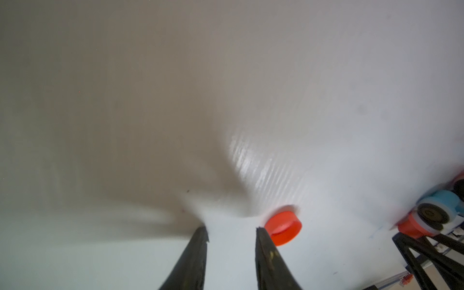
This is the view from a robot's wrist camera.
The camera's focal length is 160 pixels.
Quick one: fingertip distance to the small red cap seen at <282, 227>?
4 cm.

